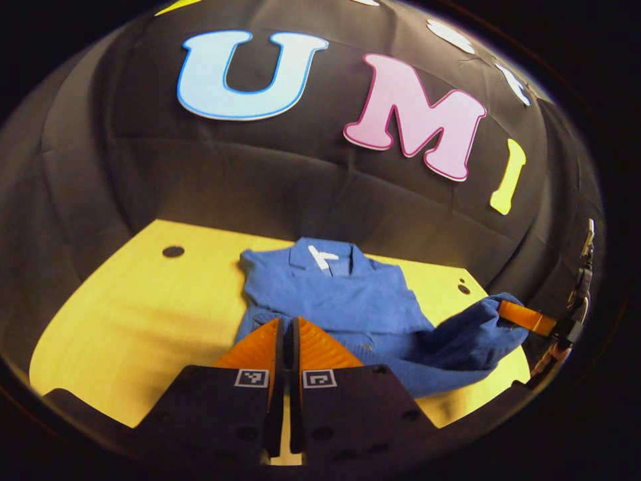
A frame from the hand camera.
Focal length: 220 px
Nearer to camera: the spot at (266, 155), or the yellow wooden table at (127, 321)?
a) the yellow wooden table at (127, 321) b) the spot at (266, 155)
Answer: a
For this image, determine the depth of the blue corduroy jacket at (340, 300).
a) 367 millimetres b) 802 millimetres c) 168 millimetres d) 1748 millimetres
Answer: a
Which one's nearer, the spot at (147, 374) or the spot at (446, 227)?
a) the spot at (147, 374) b) the spot at (446, 227)
Answer: a
How far does the spot at (303, 171) sit from the yellow wooden table at (127, 321)?
a) 184 millimetres b) 734 millimetres c) 292 millimetres d) 463 millimetres
Answer: d
What's the length of the vector from the blue corduroy jacket at (340, 300) to the spot at (352, 172)?
a) 445 millimetres b) 198 millimetres c) 666 millimetres d) 297 millimetres
Answer: d
How far is the spot at (303, 171) from where the picture was taken?
a) 1843 millimetres b) 425 millimetres c) 885 millimetres d) 204 millimetres
Answer: b
